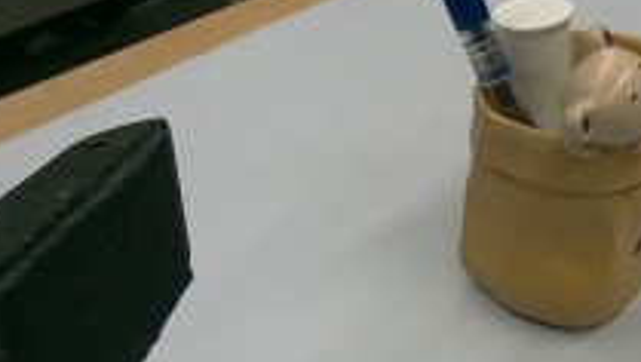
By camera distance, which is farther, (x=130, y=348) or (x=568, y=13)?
(x=568, y=13)

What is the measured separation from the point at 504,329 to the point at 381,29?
264 mm

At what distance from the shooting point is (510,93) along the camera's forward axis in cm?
21.5

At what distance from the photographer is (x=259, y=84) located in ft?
1.333

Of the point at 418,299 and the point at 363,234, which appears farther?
the point at 363,234

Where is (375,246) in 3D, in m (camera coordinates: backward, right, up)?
(-0.278, 0.024, -0.027)

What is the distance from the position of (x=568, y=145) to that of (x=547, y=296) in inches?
2.40

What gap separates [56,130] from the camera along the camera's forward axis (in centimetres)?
39.7

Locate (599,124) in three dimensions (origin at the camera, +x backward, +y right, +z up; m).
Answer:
(-0.168, 0.074, 0.015)

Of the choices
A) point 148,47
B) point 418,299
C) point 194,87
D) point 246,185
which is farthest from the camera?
point 148,47

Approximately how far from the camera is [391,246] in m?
0.276

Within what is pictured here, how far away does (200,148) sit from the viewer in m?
0.358

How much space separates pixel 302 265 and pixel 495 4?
0.883 feet

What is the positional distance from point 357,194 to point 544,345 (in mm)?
116

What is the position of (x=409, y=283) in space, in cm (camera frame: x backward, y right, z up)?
(-25.8, 3.5, -4.0)

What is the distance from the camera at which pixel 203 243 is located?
0.298 meters

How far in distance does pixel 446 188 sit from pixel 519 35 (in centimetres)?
10.8

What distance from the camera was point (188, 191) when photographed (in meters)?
0.330

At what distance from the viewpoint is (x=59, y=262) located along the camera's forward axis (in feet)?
0.242

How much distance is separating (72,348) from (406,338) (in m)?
0.175

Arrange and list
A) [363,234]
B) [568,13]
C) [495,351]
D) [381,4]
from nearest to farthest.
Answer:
[568,13], [495,351], [363,234], [381,4]

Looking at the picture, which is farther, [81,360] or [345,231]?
[345,231]

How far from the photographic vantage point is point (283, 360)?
239mm
